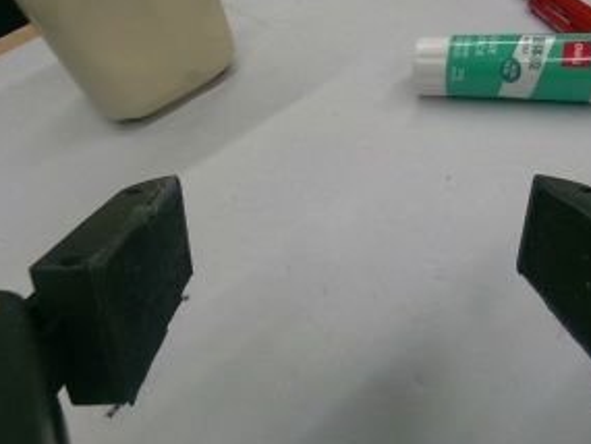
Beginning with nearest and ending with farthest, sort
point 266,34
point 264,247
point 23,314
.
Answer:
point 23,314
point 264,247
point 266,34

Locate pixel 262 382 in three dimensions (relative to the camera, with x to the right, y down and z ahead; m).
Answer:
(-0.010, 0.049, 0.138)

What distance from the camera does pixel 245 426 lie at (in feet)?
0.428

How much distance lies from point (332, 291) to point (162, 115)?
148 millimetres

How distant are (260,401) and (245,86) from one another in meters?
0.167

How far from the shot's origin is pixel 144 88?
226 millimetres

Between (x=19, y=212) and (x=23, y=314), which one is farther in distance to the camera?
(x=19, y=212)

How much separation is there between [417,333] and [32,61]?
325 millimetres

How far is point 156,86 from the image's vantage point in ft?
0.749

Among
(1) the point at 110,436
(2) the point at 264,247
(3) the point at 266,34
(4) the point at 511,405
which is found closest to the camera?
(4) the point at 511,405

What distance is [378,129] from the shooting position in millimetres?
196

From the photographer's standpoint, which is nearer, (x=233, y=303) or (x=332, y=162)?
(x=233, y=303)

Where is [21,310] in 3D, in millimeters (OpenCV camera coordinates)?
(-40, 13, 69)

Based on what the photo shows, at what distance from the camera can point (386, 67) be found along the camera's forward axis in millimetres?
223

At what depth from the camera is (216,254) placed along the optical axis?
17.4cm

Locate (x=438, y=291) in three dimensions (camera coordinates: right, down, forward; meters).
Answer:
(0.046, 0.022, 0.141)

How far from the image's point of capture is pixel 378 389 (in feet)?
0.417

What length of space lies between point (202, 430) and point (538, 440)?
9.3cm

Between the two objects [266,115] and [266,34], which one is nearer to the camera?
[266,115]

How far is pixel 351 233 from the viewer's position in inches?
6.47

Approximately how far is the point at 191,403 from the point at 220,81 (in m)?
0.174

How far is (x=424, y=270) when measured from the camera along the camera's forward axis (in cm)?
14.7

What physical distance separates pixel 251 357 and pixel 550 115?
0.150 meters
